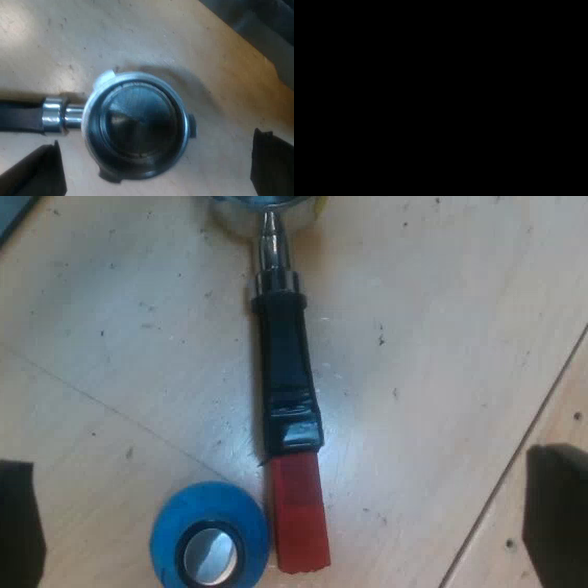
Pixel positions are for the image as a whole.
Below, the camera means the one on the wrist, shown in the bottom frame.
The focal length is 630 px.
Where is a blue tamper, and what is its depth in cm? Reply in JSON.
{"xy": [210, 541], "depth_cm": 21.0}
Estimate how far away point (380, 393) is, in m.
0.300
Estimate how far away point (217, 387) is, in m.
0.293
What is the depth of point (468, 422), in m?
0.301
